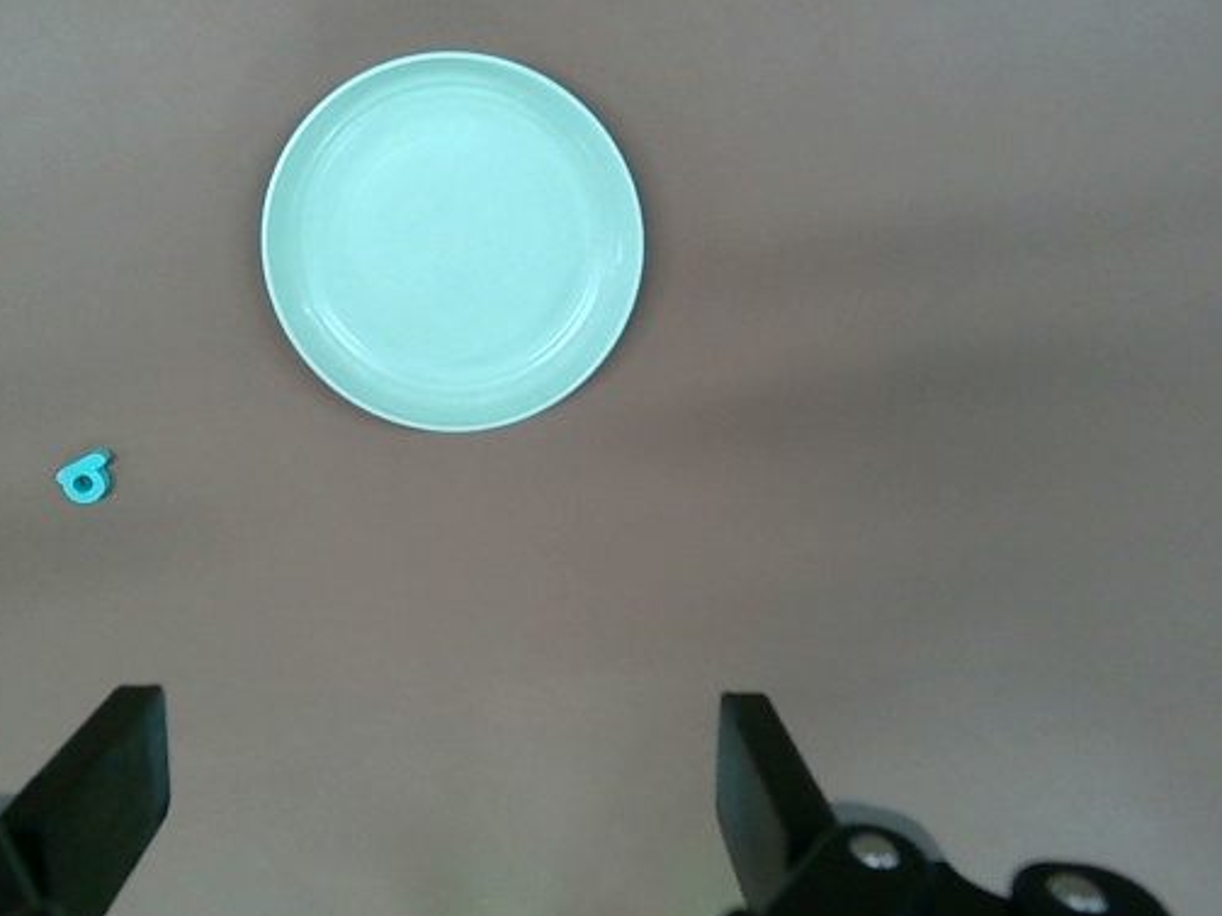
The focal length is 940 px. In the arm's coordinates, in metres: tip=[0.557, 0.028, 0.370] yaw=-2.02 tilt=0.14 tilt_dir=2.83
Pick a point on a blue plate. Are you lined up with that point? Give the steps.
Blue plate: pixel (450, 246)
Going straight down, the gripper lands at: (474, 313)
Error right in the picture: about -0.012 m
Error up in the picture: about 0.037 m
Picture right, in the arm's axes = (cos(yaw), sin(yaw)) = (cos(-2.02), sin(-2.02)) = (-0.434, -0.901)
Picture up, in the arm's axes = (-sin(yaw), cos(yaw)) = (0.901, -0.434)
Move = error right * picture right + error up * picture up = -0.012 * (-0.434, -0.901) + 0.037 * (0.901, -0.434) = (0.039, -0.005) m
New position = tip + move = (0.557, 0.028) + (0.039, -0.005) = (0.596, 0.023) m
Length of the move = sqrt(0.039^2 + (-0.005)^2) = 0.039 m
Lined up (within 0.02 m)? 0.039 >= 0.02, so no
